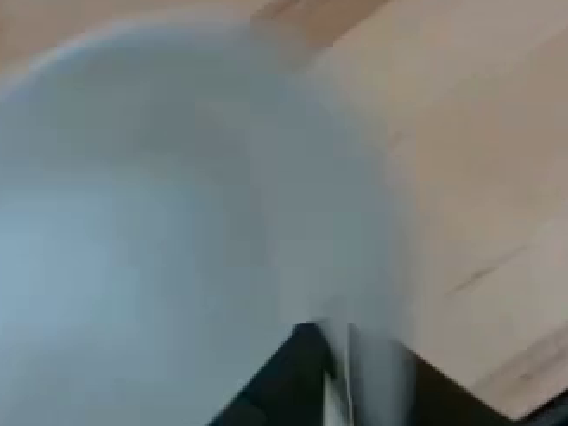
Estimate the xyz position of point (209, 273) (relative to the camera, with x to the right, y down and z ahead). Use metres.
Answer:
(-0.019, 0.016, 0.146)

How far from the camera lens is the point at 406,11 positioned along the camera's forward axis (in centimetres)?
13.7

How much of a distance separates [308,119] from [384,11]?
3.1 centimetres

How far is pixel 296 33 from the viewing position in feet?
0.439

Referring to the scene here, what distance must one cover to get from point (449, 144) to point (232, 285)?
0.068m

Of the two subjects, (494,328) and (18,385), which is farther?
(494,328)

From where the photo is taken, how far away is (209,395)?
0.503ft

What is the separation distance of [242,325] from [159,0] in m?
0.083

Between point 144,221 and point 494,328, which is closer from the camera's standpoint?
point 144,221

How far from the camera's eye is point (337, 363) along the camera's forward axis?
98 mm

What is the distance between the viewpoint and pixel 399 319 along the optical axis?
0.517 ft

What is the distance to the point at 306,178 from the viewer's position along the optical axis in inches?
5.73

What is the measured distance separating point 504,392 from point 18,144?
0.154 meters

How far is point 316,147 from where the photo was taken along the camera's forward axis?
14.3cm

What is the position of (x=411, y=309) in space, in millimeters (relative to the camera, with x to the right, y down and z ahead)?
(36, 28, 157)

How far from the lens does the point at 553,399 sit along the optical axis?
17.3 cm

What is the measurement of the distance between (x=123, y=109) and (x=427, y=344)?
4.12 inches

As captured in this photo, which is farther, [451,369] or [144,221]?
[451,369]

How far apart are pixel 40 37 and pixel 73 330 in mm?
72

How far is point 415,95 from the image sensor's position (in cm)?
14.2

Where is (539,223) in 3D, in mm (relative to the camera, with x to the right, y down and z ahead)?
(72, 3, 157)
